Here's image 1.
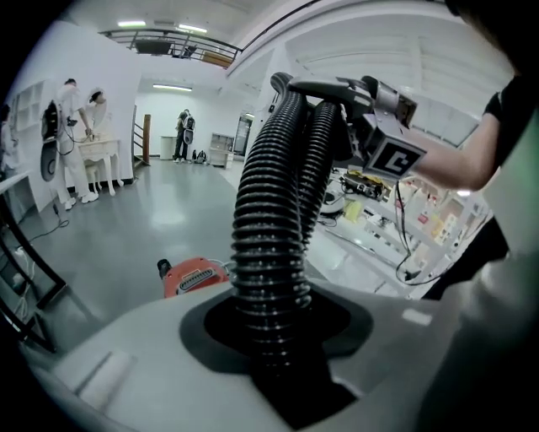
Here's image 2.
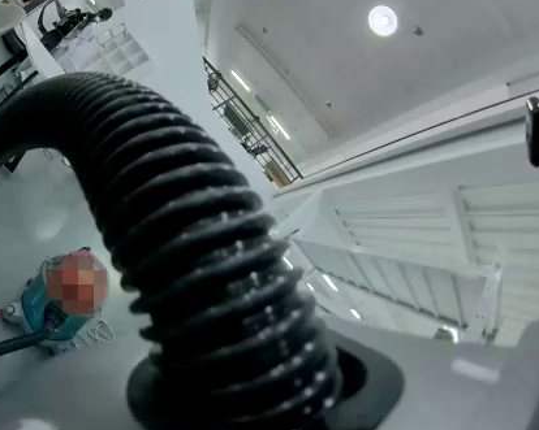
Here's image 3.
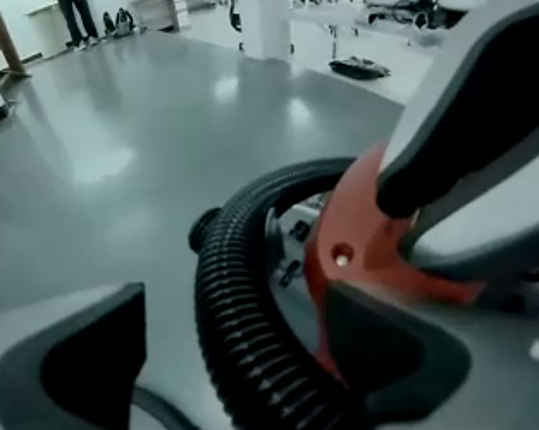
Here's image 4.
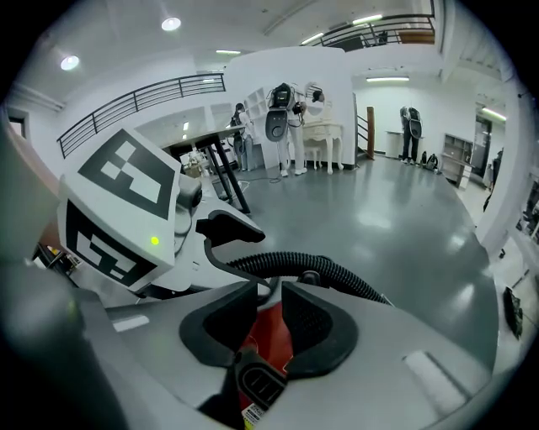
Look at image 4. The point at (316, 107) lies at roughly 1.83 meters from the camera.
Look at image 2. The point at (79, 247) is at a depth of 1.26 meters.
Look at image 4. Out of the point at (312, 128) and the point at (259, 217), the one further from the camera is the point at (312, 128).
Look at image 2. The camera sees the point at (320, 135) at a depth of 7.17 meters.
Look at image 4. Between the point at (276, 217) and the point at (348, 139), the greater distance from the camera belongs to the point at (348, 139).
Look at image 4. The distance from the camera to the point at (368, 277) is 0.52 meters.
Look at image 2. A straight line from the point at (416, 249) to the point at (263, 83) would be 8.05 meters long.
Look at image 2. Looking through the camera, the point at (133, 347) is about 1.03 meters away.
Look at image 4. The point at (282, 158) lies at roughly 2.09 meters from the camera.
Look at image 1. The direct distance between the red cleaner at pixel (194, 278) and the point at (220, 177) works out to 2.88 meters.
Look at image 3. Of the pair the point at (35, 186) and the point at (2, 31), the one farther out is the point at (2, 31).
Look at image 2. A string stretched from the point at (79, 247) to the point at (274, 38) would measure 7.61 meters.
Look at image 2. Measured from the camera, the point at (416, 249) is 2.33 meters away.
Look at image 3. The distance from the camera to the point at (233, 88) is 1.28 meters.
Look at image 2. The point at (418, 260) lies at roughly 0.86 meters from the camera.
